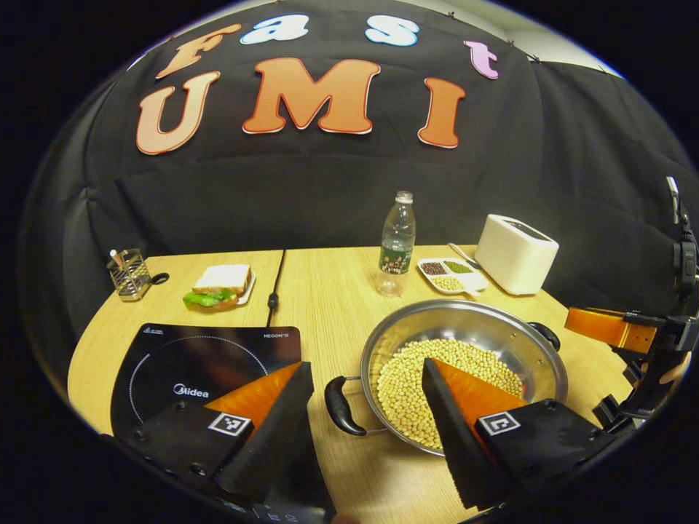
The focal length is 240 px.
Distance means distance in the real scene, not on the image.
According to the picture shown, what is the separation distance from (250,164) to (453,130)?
0.66 meters

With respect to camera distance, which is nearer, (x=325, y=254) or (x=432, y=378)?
(x=432, y=378)

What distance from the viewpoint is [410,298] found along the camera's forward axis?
461 mm

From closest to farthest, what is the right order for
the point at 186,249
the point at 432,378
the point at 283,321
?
the point at 432,378 → the point at 283,321 → the point at 186,249

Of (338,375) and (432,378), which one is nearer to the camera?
(432,378)

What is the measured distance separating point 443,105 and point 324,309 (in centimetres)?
78.1

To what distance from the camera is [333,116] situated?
0.53m

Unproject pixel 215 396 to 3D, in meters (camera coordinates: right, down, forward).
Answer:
(-0.147, 0.161, 0.178)

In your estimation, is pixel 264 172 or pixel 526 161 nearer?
pixel 264 172

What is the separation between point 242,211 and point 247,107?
36.1 centimetres

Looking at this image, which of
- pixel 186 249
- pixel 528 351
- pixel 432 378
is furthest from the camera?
pixel 186 249

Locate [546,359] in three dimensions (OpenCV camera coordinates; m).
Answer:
(0.265, 0.151, 0.202)

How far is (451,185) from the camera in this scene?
730 millimetres

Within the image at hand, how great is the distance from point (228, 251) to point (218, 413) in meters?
0.72

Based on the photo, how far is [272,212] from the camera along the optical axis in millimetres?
660

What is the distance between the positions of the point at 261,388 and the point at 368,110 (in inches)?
28.71

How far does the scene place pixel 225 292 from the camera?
0.38 meters

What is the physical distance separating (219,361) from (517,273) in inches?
23.36

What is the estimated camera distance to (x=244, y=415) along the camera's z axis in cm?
7.6

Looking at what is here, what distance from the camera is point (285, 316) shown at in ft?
1.26

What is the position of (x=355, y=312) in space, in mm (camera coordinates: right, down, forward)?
(11, 103, 409)

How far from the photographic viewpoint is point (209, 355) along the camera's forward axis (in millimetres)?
230

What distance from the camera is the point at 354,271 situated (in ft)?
1.79
